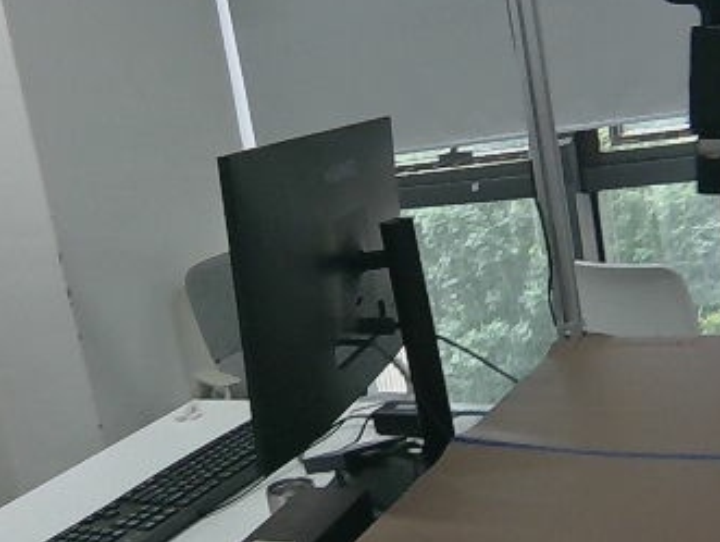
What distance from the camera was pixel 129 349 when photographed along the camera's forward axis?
2359 millimetres

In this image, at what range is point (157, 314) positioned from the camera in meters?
2.447

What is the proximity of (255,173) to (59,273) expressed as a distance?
1350 millimetres

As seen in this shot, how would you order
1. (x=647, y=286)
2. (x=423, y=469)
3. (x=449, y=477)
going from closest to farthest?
1. (x=449, y=477)
2. (x=423, y=469)
3. (x=647, y=286)

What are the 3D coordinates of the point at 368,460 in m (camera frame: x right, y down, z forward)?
(0.011, 0.228, 1.217)

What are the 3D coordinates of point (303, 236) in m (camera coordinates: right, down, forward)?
(-0.060, -0.037, 1.074)

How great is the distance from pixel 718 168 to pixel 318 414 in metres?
0.585

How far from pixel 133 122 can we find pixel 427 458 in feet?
4.947

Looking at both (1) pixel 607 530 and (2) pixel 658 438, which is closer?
(1) pixel 607 530

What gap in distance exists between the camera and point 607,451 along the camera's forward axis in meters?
0.979

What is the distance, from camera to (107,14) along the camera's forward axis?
239.6 centimetres

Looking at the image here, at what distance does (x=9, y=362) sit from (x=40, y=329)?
5.25 inches

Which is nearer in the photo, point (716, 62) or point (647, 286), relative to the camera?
point (716, 62)

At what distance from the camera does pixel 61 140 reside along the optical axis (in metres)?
2.241

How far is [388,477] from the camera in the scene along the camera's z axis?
1157mm

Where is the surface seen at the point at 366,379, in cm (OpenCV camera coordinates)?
(0.8, 13.2, 122.1)

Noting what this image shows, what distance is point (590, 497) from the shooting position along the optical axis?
0.891m

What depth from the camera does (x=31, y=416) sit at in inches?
92.48

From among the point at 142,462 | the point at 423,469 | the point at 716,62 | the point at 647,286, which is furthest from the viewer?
the point at 647,286

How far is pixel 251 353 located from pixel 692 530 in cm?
42.1

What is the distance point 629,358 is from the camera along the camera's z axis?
125.0 cm

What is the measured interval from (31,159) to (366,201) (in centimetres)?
116.5

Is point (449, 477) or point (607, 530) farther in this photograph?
point (449, 477)
